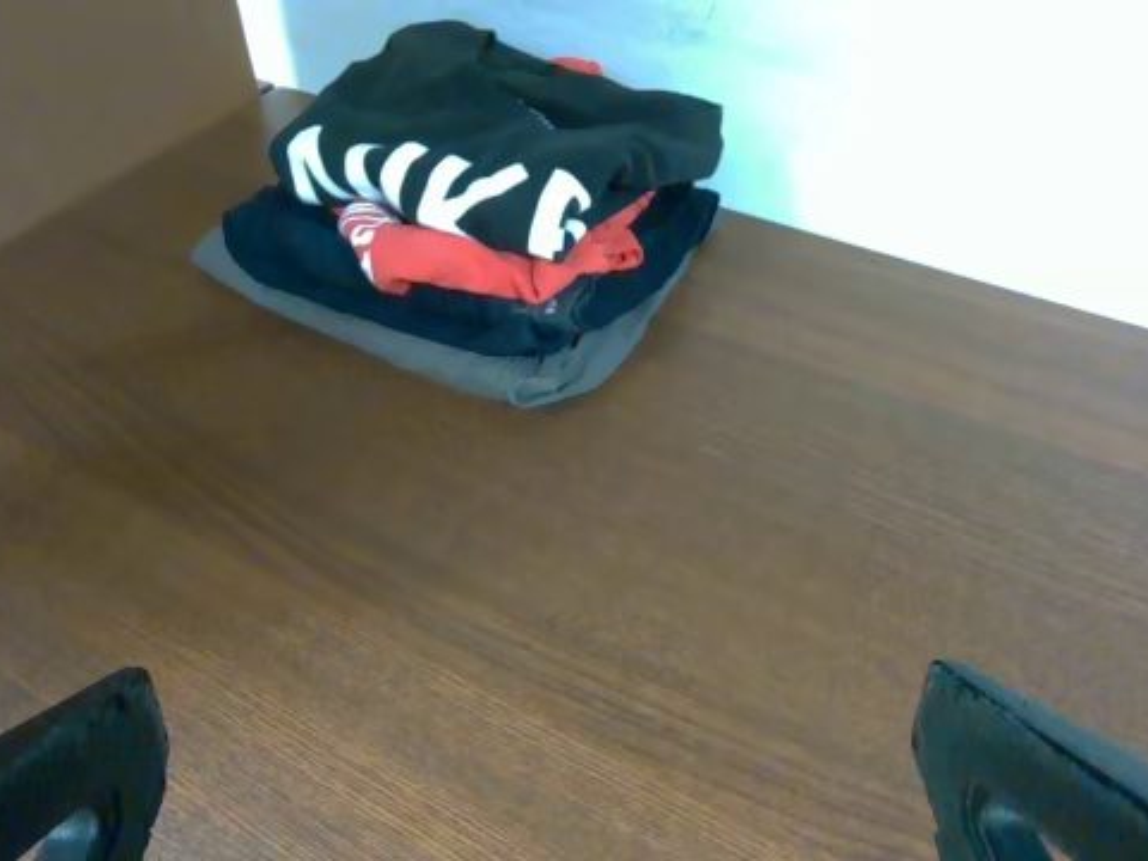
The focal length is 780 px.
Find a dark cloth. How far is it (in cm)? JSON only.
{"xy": [453, 96], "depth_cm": 48.5}
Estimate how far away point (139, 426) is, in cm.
44.4
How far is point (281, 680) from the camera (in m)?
0.343
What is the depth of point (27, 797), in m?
0.071
